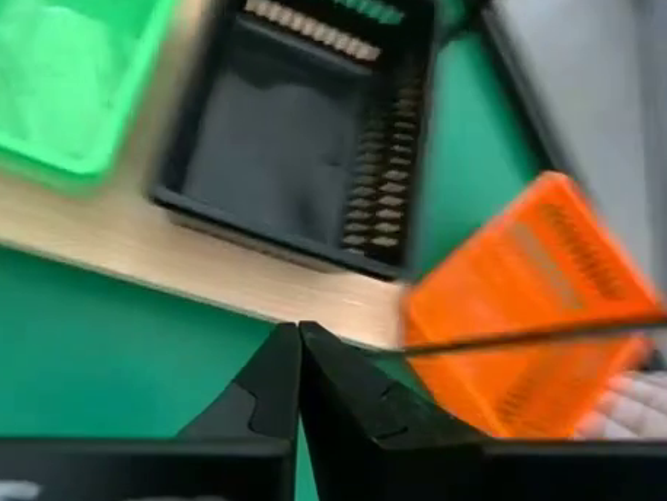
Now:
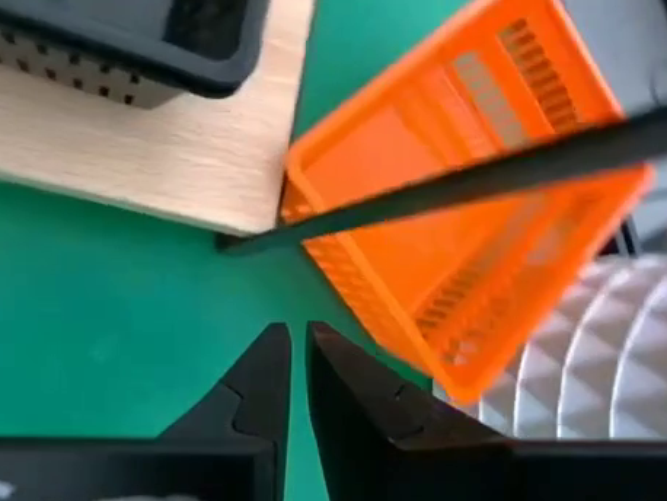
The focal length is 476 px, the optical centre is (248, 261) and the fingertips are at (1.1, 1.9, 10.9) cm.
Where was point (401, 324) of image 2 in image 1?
[486, 414]
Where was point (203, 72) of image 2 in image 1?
[374, 268]
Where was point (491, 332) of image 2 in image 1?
[548, 423]
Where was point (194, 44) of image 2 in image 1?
[369, 255]
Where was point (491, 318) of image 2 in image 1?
[547, 414]
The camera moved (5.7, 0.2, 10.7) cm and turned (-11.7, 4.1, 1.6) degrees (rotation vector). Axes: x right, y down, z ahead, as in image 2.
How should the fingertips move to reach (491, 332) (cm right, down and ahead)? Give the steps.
In image 1: (548, 423)
Lens distortion: small, but the point shifts too little to triangulate reliably
Estimated depth ≈ 18.2 cm
Right of the camera = (x - centre x) × depth / focal length = (491 - 248) × 18.2 / 476 = 9.3 cm
Down from the camera = (y - centre y) × depth / focal length = (332 - 261) × 18.2 / 476 = 2.7 cm
From the fingertips = (right, down, depth) - fingertips = (9.3, 2.7, 18.2) - (1.1, 1.9, 10.9) = (8.2, 0.8, 7.3) cm
Between the fingers? no
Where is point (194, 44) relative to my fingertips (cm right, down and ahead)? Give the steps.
In image 1: (369, 255)
Lens distortion: small
With the camera's turn undone = (369, 255) rotated by (11.7, -4.1, -1.6) degrees = (334, 154)
Parallax in x = 334 - 194 = 140 px
Pixels from centre = 334 - 248 = 86 px
Depth = (focal length × move right - pixels from centre × move ahead) / parallax = (476 × 5.7 - 86 × 10.7) / 140 = (2713.2 - 920.2) / 140 = 1793 / 140 = 12.8 cm
Right of the camera = (x - centre x) × depth / focal length = (194 - 248) × 12.8 / 476 = -1.5 cm
Down from the camera = (y - centre y) × depth / focal length = (44 - 261) × 12.8 / 476 = -5.8 cm
From the fingertips = (right, down, depth) - fingertips = (-1.5, -5.8, 12.8) - (1.1, 1.9, 10.9) = (-2.6, -7.7, 1.9) cm
Between the fingers? no
